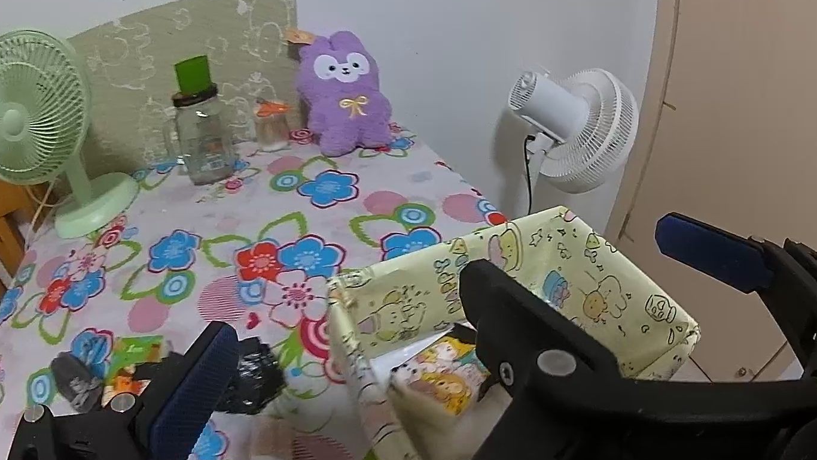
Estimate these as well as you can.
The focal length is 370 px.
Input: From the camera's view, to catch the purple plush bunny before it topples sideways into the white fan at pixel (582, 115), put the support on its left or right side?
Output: right
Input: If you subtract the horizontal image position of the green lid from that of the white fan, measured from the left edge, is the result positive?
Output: yes
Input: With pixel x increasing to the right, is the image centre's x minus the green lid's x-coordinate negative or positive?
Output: positive
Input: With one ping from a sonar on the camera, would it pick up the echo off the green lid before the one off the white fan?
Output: yes
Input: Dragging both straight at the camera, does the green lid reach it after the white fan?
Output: no
